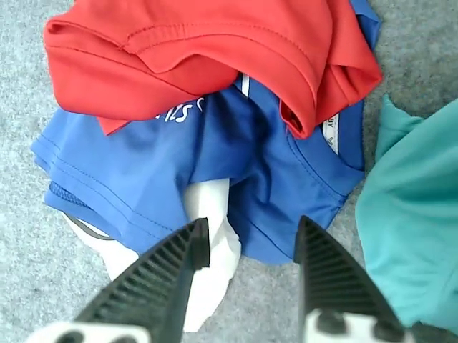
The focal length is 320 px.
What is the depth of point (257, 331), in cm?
24.4
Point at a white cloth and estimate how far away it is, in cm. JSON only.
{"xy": [225, 259], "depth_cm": 20.1}
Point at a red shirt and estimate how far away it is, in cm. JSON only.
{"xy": [214, 49], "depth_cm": 17.0}
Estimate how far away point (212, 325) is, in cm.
25.4
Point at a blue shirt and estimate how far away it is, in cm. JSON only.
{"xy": [236, 157], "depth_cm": 19.4}
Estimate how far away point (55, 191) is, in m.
0.236
